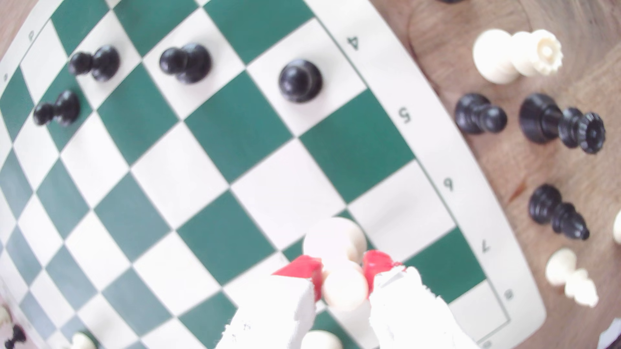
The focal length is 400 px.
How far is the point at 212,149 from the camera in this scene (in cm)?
16.7

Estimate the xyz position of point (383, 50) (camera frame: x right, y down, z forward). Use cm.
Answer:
(2.4, -5.5, 15.7)

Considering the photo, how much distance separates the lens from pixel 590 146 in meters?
0.115

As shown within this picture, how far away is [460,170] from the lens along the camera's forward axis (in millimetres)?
168

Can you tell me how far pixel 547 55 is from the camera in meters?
0.108

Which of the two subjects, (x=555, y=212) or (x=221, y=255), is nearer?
(x=555, y=212)

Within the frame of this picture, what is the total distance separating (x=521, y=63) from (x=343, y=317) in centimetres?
14.2

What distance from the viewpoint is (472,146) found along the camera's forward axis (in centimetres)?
16.7

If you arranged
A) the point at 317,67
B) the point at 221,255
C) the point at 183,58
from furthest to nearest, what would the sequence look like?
the point at 221,255, the point at 317,67, the point at 183,58

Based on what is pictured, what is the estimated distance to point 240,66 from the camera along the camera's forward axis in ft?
0.521

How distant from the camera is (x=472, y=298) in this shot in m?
0.184

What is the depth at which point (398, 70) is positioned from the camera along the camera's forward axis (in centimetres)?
15.8

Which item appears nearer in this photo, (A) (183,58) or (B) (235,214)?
(A) (183,58)

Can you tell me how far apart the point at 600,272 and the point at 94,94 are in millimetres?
303

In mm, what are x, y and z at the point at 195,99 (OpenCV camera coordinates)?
(-57, -36, 162)

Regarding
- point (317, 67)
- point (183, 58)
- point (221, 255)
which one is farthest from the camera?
point (221, 255)

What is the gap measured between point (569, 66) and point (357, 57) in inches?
4.28

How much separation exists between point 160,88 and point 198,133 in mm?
28

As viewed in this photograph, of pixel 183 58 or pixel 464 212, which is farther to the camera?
pixel 464 212

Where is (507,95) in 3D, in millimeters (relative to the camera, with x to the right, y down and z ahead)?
(82, -40, 160)

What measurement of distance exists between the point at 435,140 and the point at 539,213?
0.065 metres

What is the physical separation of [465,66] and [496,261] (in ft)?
0.313

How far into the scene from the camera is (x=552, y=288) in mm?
185
